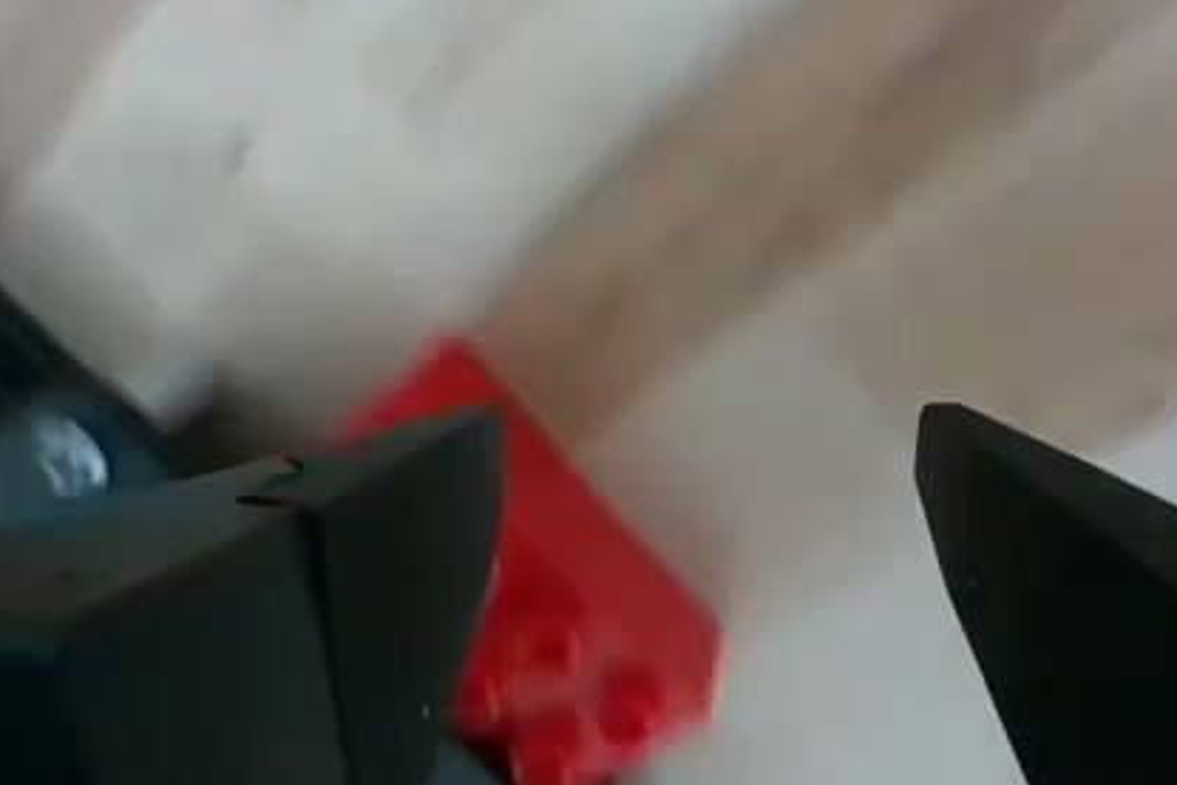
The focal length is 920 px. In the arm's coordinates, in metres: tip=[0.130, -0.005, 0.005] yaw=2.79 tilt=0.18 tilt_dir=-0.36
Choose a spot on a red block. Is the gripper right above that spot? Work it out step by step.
Red block: pixel (560, 602)
Spot straight below the gripper: (730, 380)
Error right in the picture ≈ -0.021 m
Error up in the picture ≈ -0.029 m
Picture right, in the arm's axes = (cos(yaw), sin(yaw)) = (cos(2.79), sin(2.79)) = (-0.939, 0.344)
Picture up, in the arm's axes = (-sin(yaw), cos(yaw)) = (-0.344, -0.939)
Move = error right × picture right + error up × picture up = -0.021 × (-0.939, 0.344) + (-0.029) × (-0.344, -0.939) = (0.030, 0.020) m
New position = tip + move = (0.130, -0.005) + (0.030, 0.020) = (0.160, 0.015) m
Length of the move = √(0.030² + 0.020²) = 0.036 m
Lined up (within 0.02 m)? 0.036 ≥ 0.02, so no
